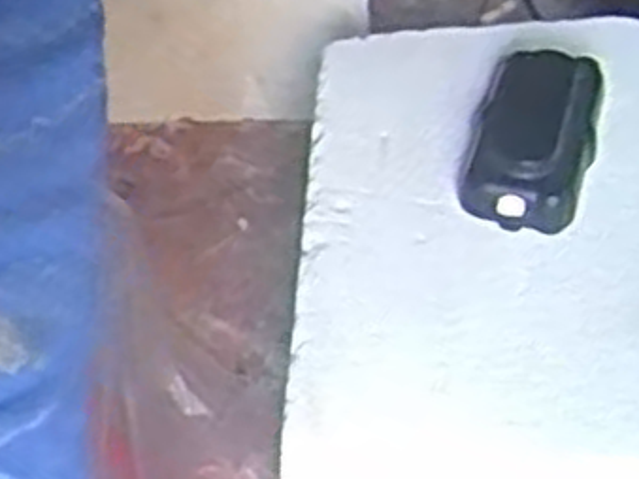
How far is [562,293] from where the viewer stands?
1.762 feet

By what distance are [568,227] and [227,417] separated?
18.2 centimetres

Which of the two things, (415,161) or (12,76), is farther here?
(415,161)

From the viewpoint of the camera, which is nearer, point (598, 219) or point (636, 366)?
point (636, 366)

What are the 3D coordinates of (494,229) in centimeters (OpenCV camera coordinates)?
(7.5, -0.5, 56.0)

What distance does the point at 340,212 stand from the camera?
569 mm

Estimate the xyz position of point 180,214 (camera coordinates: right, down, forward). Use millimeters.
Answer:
(-79, -14, 718)

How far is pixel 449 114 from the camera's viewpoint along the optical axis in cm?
61.0

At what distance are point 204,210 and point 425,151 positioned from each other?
17.2cm

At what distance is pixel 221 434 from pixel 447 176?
160 millimetres

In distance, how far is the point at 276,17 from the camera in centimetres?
72.1

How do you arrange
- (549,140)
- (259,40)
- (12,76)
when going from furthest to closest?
1. (259,40)
2. (549,140)
3. (12,76)

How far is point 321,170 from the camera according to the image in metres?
0.591

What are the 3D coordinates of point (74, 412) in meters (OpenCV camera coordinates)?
(-0.058, 0.041, 0.300)

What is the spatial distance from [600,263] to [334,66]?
0.576 feet

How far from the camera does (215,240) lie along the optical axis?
2.301 feet

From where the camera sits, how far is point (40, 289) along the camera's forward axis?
283 millimetres

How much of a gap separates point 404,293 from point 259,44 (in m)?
0.248

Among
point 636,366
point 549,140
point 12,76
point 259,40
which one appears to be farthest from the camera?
point 259,40

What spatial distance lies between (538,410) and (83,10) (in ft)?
0.896

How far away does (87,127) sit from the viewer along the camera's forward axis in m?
0.290

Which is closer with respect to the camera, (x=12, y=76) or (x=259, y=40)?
(x=12, y=76)

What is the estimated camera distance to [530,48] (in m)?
0.633
